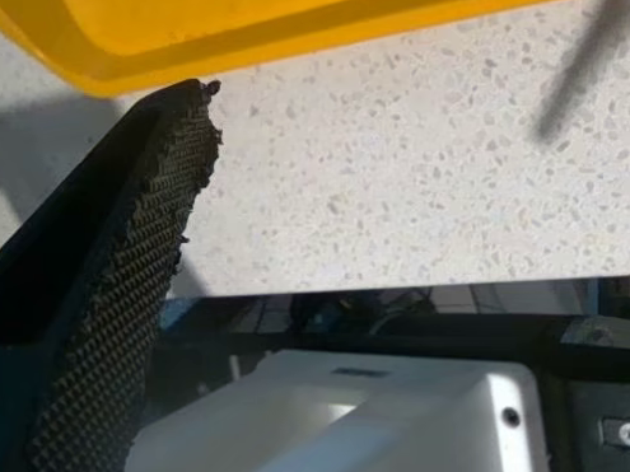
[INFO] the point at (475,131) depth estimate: 0.265 m
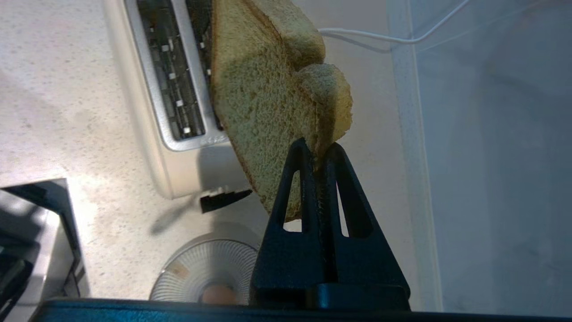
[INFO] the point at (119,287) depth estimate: 0.388 m
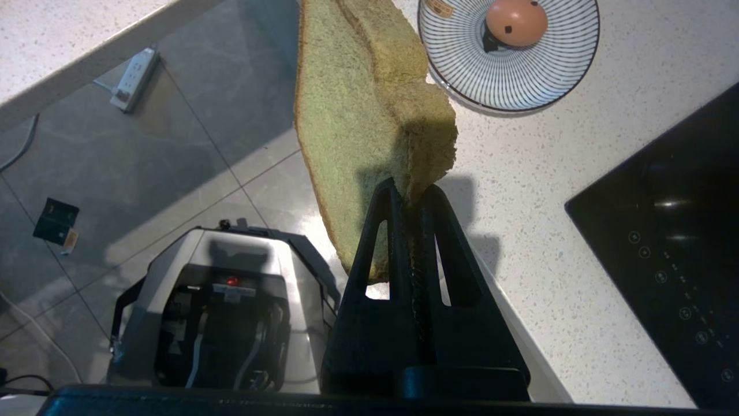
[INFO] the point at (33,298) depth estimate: 1.152 m
